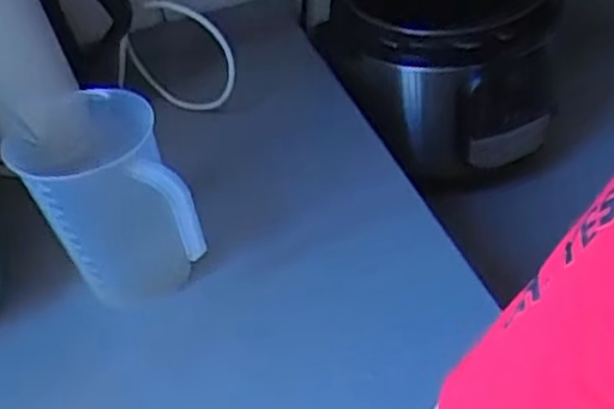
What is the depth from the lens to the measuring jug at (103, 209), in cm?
66.3
